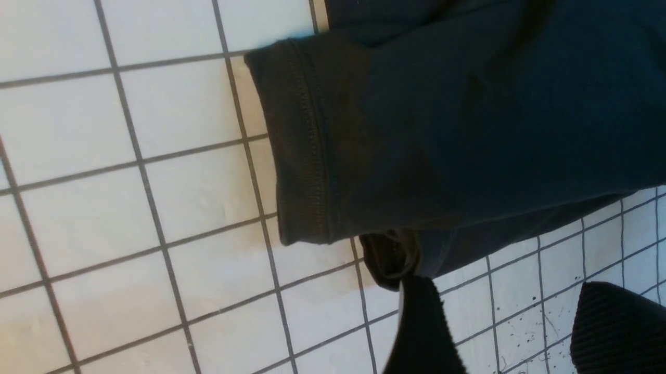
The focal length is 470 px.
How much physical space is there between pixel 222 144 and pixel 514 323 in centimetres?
24.0

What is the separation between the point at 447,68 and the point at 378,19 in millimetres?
44

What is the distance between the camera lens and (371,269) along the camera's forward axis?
0.877 ft

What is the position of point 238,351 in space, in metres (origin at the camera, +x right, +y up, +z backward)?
(-0.049, -0.081, -0.238)

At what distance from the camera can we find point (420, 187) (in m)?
0.23

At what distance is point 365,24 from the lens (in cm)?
23.9

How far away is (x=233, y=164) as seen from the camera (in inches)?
8.87

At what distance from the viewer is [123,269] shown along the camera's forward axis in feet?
0.68

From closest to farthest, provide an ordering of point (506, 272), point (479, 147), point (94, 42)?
point (94, 42)
point (479, 147)
point (506, 272)

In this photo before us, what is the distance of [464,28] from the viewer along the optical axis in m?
0.25

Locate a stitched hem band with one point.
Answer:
(301, 156)

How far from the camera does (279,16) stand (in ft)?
0.74

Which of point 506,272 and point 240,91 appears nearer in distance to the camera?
point 240,91

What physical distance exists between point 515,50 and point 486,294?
15.8 cm

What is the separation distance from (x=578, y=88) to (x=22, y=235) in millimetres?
285

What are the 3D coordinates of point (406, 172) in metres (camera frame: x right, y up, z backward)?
(0.035, 0.010, -0.231)

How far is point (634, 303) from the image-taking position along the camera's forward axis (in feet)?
0.34

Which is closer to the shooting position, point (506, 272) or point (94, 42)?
point (94, 42)
